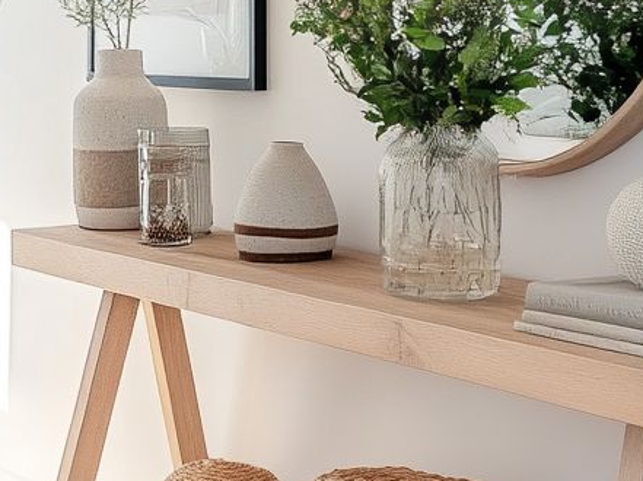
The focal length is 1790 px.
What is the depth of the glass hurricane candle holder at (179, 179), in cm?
319.5
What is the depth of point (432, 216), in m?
2.580
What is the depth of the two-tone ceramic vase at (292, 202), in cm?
295.9
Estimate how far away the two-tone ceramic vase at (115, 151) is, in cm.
344.1
